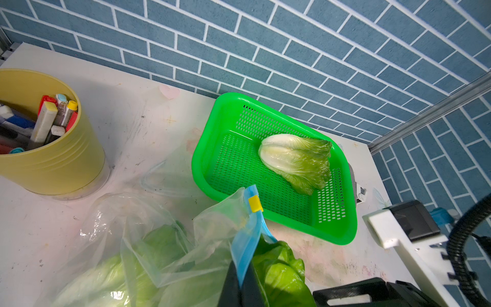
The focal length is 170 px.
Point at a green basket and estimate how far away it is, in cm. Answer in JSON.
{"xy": [229, 166], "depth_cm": 43.1}
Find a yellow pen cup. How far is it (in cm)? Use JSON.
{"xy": [64, 170], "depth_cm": 22.3}
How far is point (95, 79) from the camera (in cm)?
40.9
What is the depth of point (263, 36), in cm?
39.2
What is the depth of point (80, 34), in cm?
38.6
